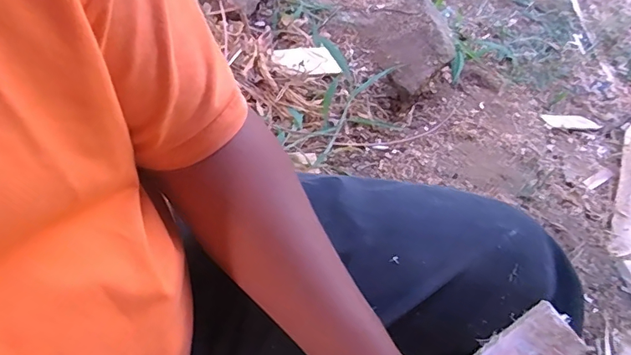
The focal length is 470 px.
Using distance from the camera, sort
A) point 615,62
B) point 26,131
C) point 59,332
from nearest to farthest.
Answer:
point 26,131 → point 59,332 → point 615,62

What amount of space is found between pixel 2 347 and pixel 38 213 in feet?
0.208

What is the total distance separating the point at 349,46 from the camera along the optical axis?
858 mm

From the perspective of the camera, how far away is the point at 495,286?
393 millimetres

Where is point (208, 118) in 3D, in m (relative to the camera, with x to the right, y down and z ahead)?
(-0.067, -0.037, 0.294)

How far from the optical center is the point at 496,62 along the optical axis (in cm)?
119.4

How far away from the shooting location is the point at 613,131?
4.022 feet

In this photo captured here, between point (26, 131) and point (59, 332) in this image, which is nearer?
point (26, 131)

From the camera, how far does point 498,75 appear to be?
1.151m

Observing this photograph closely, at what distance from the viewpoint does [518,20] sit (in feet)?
4.297

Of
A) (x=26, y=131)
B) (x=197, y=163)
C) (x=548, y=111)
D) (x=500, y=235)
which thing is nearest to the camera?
(x=26, y=131)

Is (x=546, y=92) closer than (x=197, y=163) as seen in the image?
No

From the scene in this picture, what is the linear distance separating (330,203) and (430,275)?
4.00 inches

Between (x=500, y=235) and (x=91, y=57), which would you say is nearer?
(x=91, y=57)

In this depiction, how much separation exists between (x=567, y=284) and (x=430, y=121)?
526 millimetres

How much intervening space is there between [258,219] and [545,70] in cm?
118.1

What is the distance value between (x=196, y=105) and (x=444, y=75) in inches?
33.19

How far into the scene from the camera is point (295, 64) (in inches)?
31.86

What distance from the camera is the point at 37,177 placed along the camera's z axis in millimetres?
201

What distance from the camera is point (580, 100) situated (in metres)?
1.266

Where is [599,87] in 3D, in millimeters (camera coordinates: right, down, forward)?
(758, -240, 1304)

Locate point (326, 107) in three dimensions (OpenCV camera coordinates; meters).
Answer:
(0.018, -0.117, 0.795)

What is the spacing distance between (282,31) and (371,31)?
0.536ft
